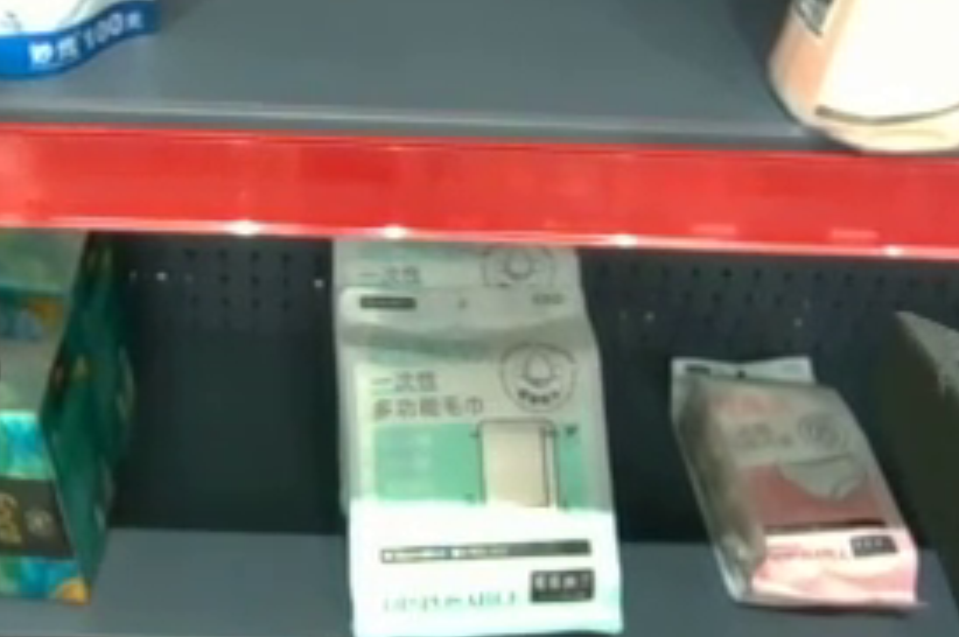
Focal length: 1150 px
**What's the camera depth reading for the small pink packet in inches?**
Estimated at 30.0 inches.

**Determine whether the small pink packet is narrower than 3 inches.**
No.

